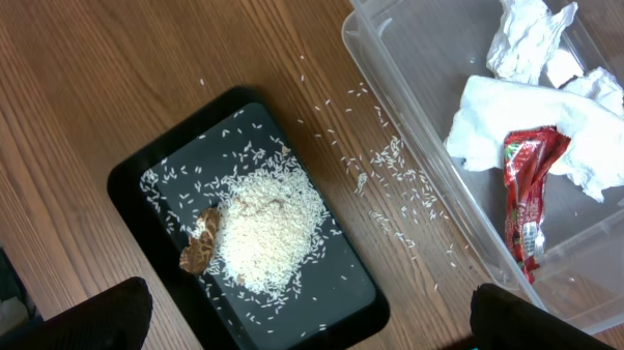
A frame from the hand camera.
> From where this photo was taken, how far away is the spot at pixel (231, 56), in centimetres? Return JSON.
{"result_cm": 35.4}
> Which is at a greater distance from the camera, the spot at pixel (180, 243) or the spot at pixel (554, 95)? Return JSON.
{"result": "spot at pixel (180, 243)"}
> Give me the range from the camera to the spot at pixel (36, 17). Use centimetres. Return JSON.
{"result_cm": 37.4}
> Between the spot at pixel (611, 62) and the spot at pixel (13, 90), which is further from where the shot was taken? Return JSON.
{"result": "spot at pixel (13, 90)"}
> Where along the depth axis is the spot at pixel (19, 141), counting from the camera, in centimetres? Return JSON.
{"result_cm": 38.6}
